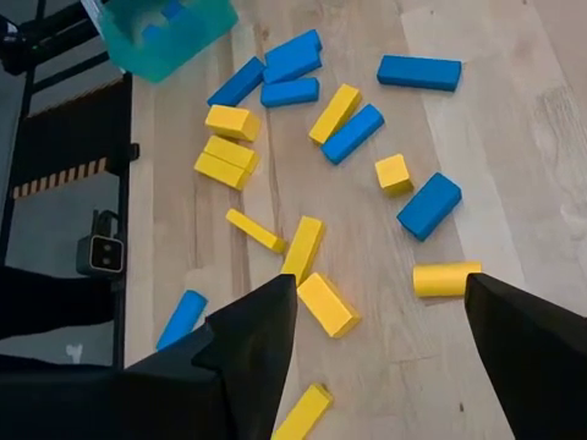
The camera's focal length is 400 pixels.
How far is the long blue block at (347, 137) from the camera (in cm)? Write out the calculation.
Actual size ≈ 7.6 cm
Endpoints: (326, 157), (377, 112)
Apparent size = √((377 - 326)² + (157 - 112)²) = 68 px
Distance = focal length · actual size / apparent size = 400 · 7.6 / 68 = 44.7 cm
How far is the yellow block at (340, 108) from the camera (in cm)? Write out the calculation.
Actual size ≈ 7.6 cm
Endpoints: (317, 143), (354, 88)
Apparent size = √((354 - 317)² + (143 - 88)²) = 66 px
Distance = focal length · actual size / apparent size = 400 · 7.6 / 66 = 46.1 cm
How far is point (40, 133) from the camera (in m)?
2.033
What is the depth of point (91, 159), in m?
1.834
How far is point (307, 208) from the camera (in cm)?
45.0
